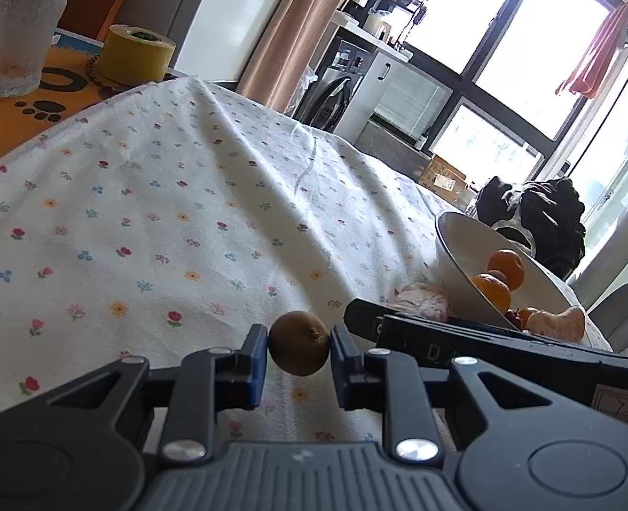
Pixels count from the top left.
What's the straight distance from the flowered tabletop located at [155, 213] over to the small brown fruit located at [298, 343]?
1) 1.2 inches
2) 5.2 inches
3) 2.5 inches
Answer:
2
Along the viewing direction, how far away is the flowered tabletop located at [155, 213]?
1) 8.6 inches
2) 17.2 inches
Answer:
1
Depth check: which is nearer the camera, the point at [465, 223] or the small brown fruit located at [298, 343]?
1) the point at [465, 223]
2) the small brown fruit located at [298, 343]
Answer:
2
